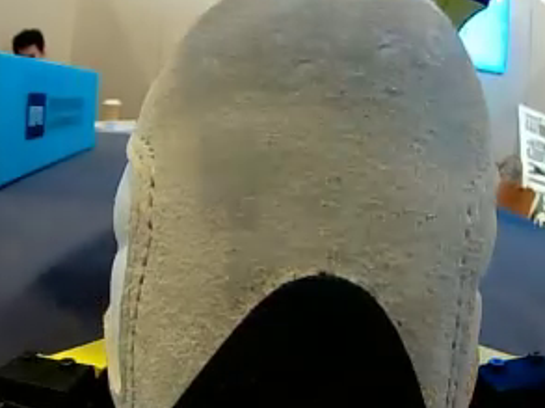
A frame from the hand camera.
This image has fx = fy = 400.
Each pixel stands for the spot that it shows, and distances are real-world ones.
Prompt: How far does point 445,239 sit from point 196,138?
Response: 4.4 cm

Prompt: Distance of point 482,116 from the lens?
Response: 6.2 cm

Prompt: Okay, point 501,241 versus point 220,194: which one's closer to the camera?
Response: point 220,194

Prompt: Tell me whether point 518,170 is closer to the camera than point 51,235. Write 1 for yes and 0 for no.
Response: 0

Prompt: From the camera, how far is point 445,239?
Response: 6.1 cm

Prompt: How far away from the viewer does point 196,138 sit?
Response: 6.0 cm

Prompt: Please determine how far apart point 482,116 and point 51,235 are.
Response: 28.1 cm

Prompt: I need the actual distance from point 501,241 to point 518,170, not the on-screen one.
Response: 208.7 cm

